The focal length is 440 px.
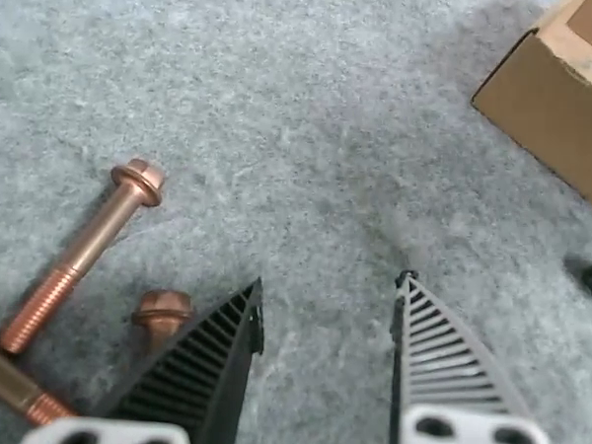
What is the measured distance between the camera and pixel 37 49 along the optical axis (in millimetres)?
194

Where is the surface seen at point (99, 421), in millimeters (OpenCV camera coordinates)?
(-33, 33, 74)

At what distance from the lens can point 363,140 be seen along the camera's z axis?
22.1 cm

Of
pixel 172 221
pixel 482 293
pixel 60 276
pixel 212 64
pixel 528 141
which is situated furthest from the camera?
pixel 528 141

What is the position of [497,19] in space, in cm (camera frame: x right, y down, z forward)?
(14.1, -14.2, 31.6)

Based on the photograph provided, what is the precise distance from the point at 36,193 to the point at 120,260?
4.0cm

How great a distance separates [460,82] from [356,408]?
0.201m

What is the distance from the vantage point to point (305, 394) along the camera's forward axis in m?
0.153

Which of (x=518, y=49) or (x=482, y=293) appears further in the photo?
(x=518, y=49)

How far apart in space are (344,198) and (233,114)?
0.211ft

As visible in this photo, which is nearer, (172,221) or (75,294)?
(75,294)

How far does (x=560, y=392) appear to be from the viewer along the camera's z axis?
0.596ft

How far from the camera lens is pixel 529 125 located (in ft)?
0.800

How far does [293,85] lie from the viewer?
0.745ft

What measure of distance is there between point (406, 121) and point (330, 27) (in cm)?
7.4

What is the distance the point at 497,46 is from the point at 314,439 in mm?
273

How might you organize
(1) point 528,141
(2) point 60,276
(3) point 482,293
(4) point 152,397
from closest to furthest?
1. (4) point 152,397
2. (2) point 60,276
3. (3) point 482,293
4. (1) point 528,141

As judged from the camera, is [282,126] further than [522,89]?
No

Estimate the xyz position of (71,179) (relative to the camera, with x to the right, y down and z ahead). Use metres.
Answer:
(-0.085, -0.016, 0.168)

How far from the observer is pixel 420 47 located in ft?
0.897

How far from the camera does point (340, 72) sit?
0.795ft

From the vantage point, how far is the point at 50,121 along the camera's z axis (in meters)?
0.178

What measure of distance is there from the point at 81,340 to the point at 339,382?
88 millimetres
